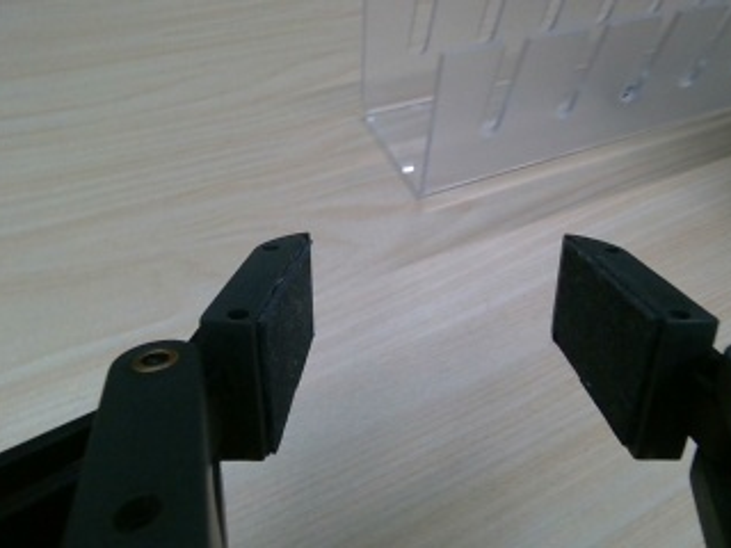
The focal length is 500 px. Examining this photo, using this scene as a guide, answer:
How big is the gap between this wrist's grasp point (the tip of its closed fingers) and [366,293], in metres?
0.086

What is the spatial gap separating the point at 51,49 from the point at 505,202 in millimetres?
258

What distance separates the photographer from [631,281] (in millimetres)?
84

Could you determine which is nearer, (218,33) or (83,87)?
(83,87)

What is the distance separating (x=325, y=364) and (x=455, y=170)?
0.102 meters

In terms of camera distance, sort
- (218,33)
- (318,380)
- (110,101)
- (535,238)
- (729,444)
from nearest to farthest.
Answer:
(729,444) < (318,380) < (535,238) < (110,101) < (218,33)

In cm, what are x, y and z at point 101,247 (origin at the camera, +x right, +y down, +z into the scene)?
(-10.2, -1.0, 20.1)

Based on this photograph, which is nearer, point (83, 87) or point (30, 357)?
point (30, 357)

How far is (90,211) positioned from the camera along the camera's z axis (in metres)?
0.213

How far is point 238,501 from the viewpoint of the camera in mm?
146

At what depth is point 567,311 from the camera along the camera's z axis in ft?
0.346

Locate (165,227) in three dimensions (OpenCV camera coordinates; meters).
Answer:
(-0.081, -0.019, 0.208)

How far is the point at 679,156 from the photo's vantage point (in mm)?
246

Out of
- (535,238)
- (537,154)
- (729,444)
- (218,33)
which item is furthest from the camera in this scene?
(218,33)

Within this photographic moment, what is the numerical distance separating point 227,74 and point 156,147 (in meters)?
0.066

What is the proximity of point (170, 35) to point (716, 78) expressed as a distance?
30.0 cm

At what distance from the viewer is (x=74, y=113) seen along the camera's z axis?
0.822ft

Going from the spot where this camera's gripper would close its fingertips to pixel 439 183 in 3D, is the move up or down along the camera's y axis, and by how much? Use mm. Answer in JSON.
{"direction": "up", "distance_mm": 35}

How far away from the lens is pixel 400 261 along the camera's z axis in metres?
0.200

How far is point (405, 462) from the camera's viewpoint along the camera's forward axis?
0.153 meters

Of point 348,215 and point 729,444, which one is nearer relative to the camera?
point 729,444

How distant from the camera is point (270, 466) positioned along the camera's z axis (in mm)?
152

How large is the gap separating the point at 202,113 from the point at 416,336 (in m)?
0.162

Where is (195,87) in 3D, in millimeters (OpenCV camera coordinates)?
(-88, -98, 267)

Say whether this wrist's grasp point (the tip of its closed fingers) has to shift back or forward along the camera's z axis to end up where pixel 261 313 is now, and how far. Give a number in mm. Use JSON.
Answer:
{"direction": "back", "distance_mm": 28}

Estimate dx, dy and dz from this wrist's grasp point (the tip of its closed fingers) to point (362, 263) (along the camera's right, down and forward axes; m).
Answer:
(-0.014, 0.000, 0.092)
